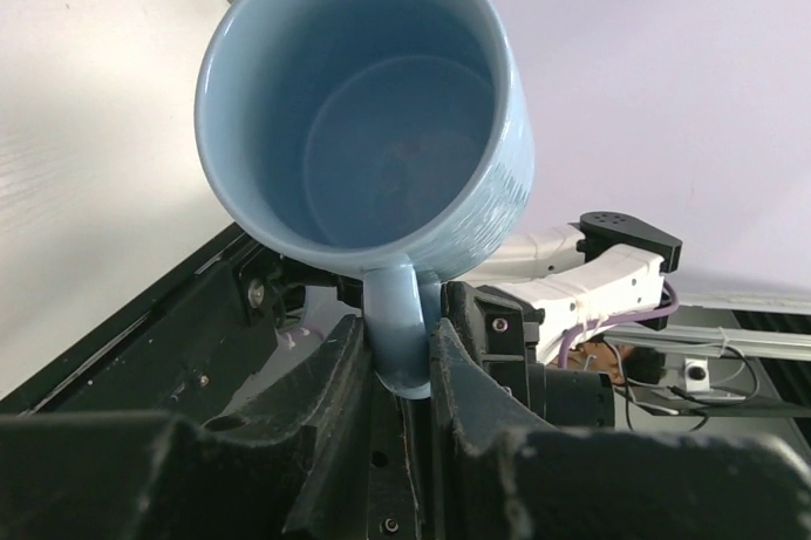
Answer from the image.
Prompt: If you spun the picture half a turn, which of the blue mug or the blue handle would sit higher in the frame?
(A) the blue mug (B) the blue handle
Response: (B)

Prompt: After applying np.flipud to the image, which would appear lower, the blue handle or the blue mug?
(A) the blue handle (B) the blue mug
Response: (B)

